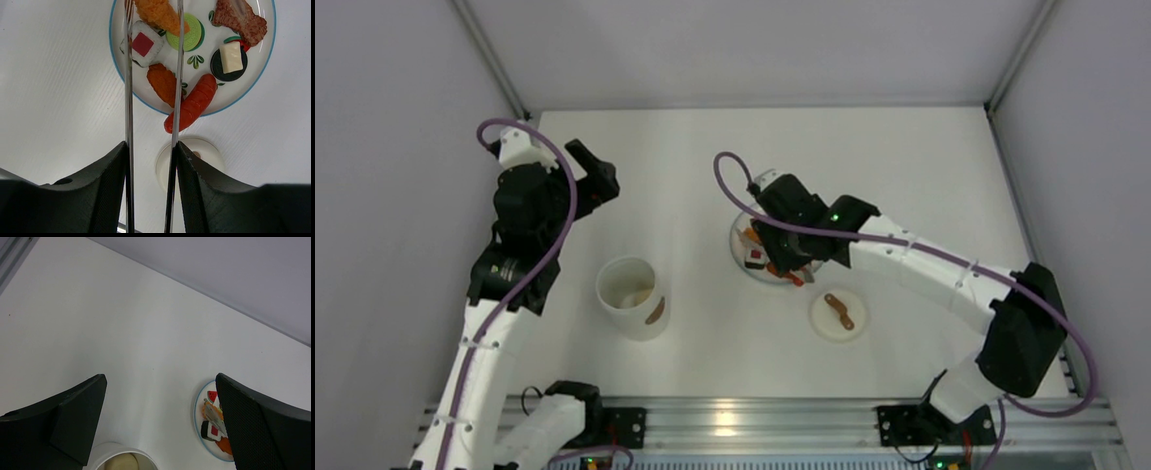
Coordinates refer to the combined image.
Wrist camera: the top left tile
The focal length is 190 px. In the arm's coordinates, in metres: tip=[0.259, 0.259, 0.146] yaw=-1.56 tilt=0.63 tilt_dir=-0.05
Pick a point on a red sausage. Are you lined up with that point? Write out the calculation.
Red sausage: pixel (192, 104)
Spot straight below the gripper: (148, 110)
Gap right in the image ≈ 0.054 m
Gap up in the image ≈ 0.015 m
Image right, in the arm's axes = (cos(yaw), sin(yaw)) = (cos(-1.56), sin(-1.56)) = (0.011, -1.000)
Image up, in the arm's axes = (-sin(yaw), cos(yaw)) = (1.000, 0.011)
Move = gap right × image right + gap up × image up = 0.054 × (0.011, -1.000) + 0.015 × (1.000, 0.011) = (0.016, -0.054) m
Target = tip + move = (0.259, 0.259) + (0.016, -0.054) = (0.275, 0.205) m
Length of the move = √(0.016² + (-0.054)²) = 0.056 m
Lined up (within 0.02 m)? 0.056 ≥ 0.02, so no
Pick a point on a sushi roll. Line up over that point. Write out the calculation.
Sushi roll: pixel (143, 44)
Spot straight below the gripper: (148, 110)
Gap right in the image ≈ -0.006 m
Gap up in the image ≈ 0.086 m
Image right, in the arm's axes = (cos(yaw), sin(yaw)) = (cos(-1.56), sin(-1.56)) = (0.011, -1.000)
Image up, in the arm's axes = (-sin(yaw), cos(yaw)) = (1.000, 0.011)
Move = gap right × image right + gap up × image up = -0.006 × (0.011, -1.000) + 0.086 × (1.000, 0.011) = (0.086, 0.007) m
Target = tip + move = (0.259, 0.259) + (0.086, 0.007) = (0.345, 0.266) m
Length of the move = √(0.086² + 0.007²) = 0.086 m
Lined up before the move (within 0.02 m)? 0.086 ≥ 0.02, so no
